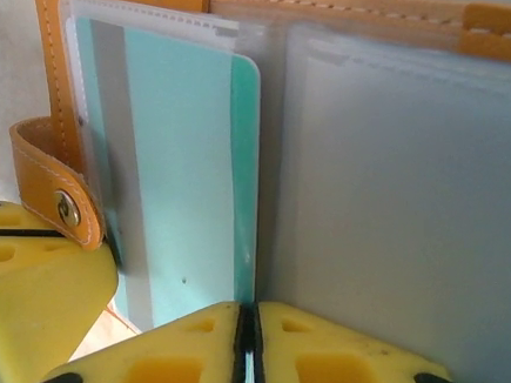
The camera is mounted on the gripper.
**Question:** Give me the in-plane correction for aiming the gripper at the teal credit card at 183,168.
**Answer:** 1.3 centimetres to the left and 2.9 centimetres up

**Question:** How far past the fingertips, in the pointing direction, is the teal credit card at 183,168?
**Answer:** approx. 1.3 centimetres

